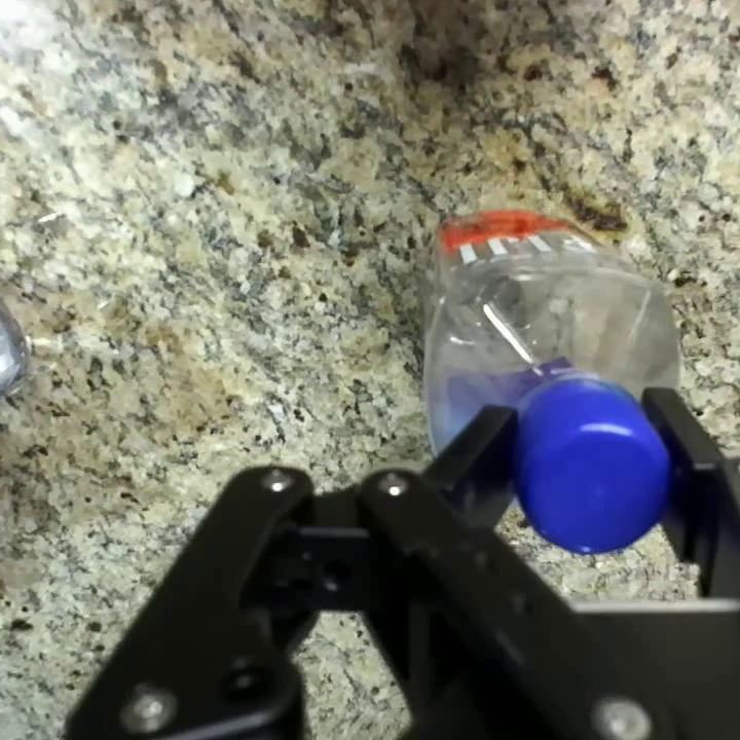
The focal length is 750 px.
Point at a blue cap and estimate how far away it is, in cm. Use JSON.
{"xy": [593, 453], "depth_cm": 13.6}
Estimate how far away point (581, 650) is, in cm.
7.8
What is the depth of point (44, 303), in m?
0.347
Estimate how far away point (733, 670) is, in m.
0.086
